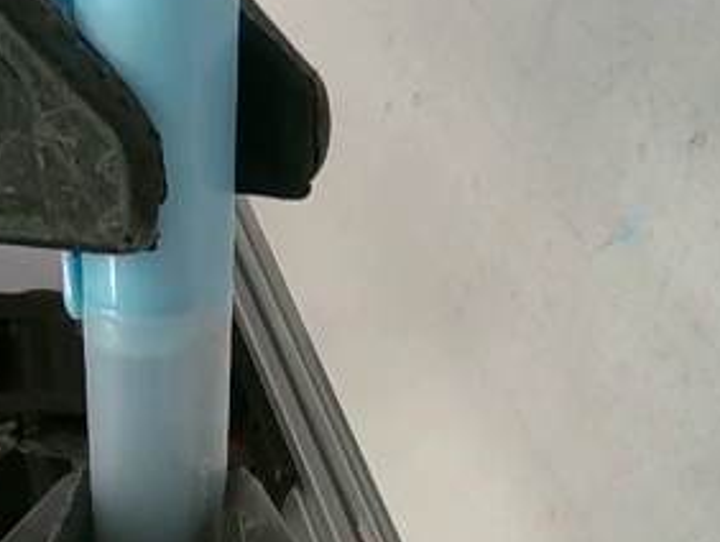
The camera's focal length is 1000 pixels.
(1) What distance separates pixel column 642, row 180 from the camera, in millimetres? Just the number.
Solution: 312
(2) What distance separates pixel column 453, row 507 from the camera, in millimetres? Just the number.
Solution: 385
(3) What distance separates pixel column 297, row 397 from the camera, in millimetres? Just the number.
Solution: 509
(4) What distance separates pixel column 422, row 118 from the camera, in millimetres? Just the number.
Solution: 413
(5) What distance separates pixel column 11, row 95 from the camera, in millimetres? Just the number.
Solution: 103
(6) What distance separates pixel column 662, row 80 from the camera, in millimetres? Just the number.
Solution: 308
